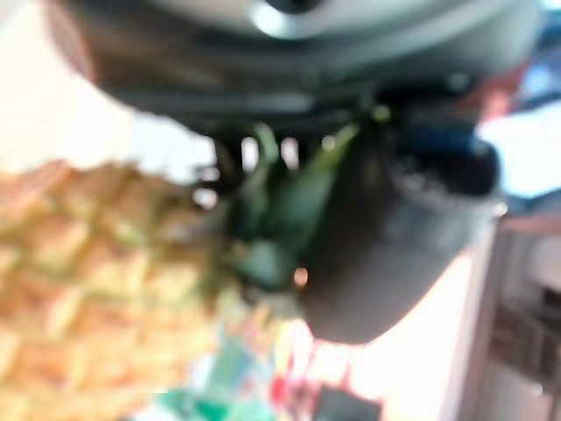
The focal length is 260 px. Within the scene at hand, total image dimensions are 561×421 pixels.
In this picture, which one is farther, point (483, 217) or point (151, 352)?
point (151, 352)

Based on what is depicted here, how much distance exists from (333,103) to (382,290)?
46 mm

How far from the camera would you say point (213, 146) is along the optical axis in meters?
0.092

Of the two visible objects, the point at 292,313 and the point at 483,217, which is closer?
the point at 483,217

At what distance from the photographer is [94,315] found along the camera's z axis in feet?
0.259

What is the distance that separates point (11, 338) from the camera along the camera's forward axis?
70 mm

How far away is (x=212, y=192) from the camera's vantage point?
3.92 inches

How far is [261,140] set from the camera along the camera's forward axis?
0.079 m

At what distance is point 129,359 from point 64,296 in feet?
0.096

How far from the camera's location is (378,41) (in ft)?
0.138

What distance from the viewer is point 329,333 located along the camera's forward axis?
86mm

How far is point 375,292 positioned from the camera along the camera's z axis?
0.069m

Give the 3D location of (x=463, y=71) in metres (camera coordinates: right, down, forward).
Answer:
(0.029, -0.026, 0.046)

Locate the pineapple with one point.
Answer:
[88, 280]

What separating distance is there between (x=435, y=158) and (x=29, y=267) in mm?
107

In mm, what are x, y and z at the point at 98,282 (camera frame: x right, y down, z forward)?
(-57, 18, 79)

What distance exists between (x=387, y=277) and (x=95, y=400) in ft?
0.325
